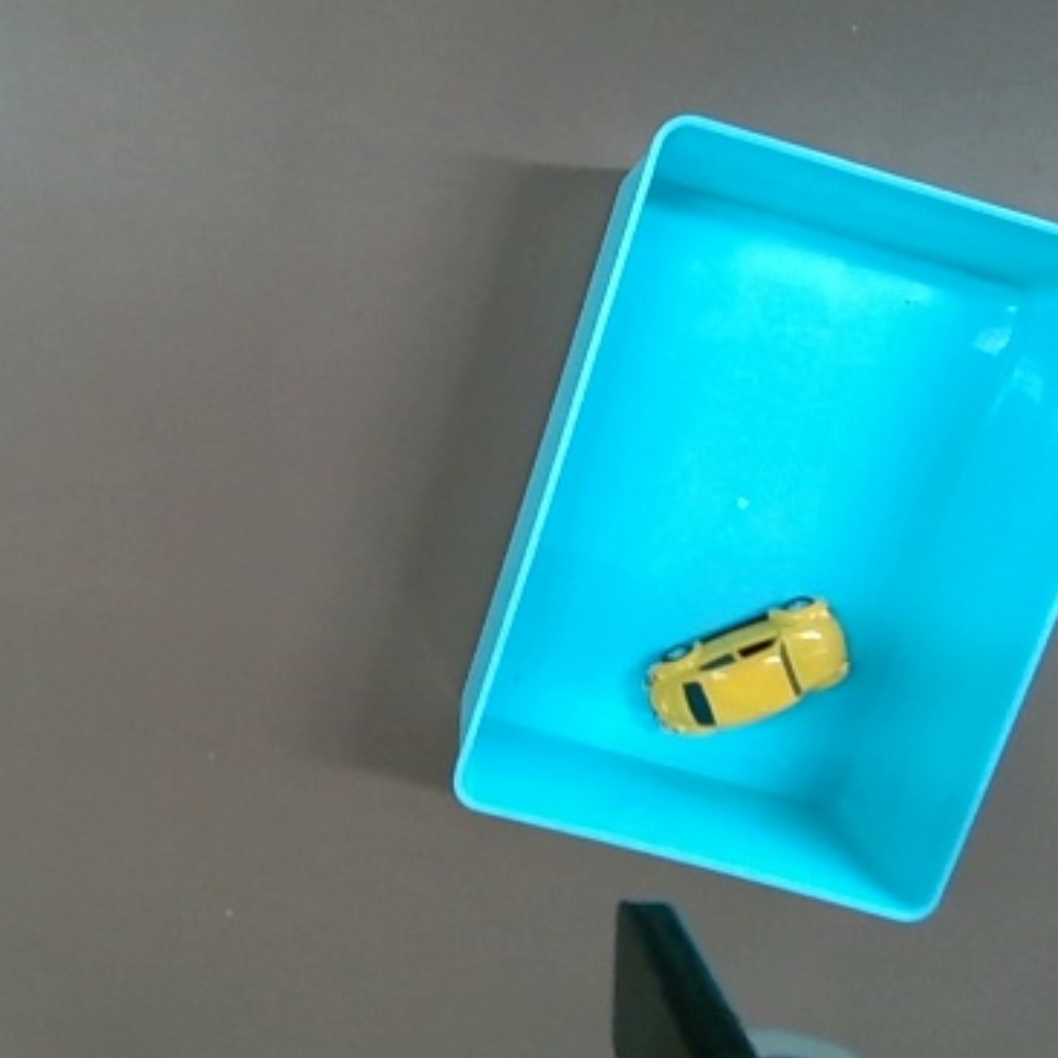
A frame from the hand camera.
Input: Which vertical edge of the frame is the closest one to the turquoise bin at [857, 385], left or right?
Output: right
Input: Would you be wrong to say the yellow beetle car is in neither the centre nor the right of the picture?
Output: yes
